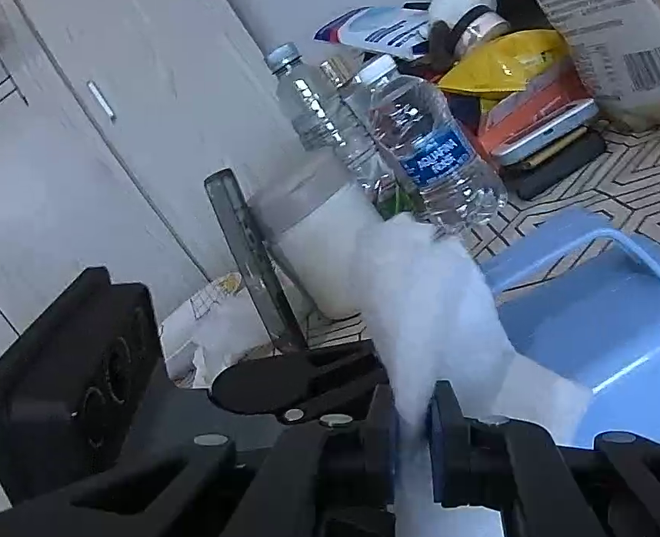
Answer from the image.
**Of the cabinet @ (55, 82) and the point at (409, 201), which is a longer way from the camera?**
the cabinet @ (55, 82)

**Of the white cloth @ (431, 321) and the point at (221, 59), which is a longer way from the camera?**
the point at (221, 59)

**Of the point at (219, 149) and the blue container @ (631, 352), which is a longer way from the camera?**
the point at (219, 149)

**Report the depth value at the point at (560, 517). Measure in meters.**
roughly 0.062m

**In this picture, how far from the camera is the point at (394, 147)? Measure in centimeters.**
roughly 45.6cm

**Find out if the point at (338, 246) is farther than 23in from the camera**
no

